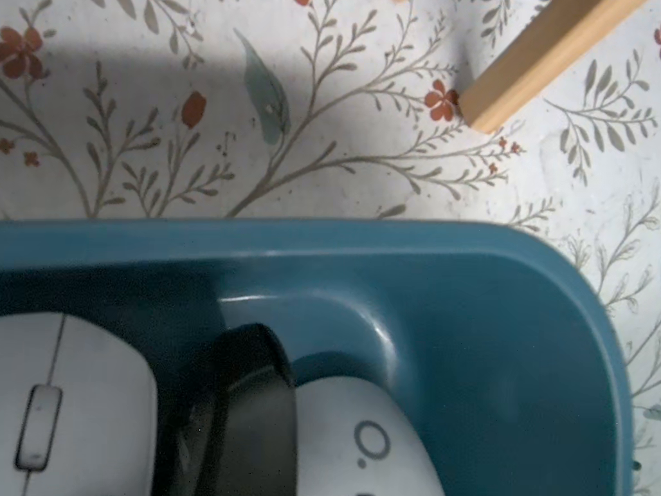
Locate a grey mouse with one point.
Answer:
(366, 455)

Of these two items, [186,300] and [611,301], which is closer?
[186,300]

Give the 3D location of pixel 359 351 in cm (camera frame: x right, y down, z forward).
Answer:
(0.8, 3.3, 14.9)

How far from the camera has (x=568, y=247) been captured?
0.21m

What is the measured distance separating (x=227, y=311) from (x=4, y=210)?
66 mm

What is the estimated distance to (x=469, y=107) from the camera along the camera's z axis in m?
0.17

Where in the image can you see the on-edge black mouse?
[235,410]

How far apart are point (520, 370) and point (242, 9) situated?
12.0cm

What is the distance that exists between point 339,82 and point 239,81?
3.5 cm

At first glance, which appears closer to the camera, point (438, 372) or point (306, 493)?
point (306, 493)

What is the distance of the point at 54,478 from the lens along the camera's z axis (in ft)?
0.26

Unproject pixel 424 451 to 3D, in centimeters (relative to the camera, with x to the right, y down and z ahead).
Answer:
(2.7, 5.8, 13.7)

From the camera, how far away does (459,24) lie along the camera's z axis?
0.17 m

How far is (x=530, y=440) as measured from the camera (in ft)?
0.40

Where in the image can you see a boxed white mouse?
[13, 423]

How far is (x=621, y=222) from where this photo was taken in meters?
0.22

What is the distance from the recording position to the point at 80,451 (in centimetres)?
8.3

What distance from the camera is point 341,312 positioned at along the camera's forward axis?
0.14 metres

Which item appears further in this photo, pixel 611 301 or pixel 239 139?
pixel 611 301

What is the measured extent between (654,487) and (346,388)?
0.19 metres
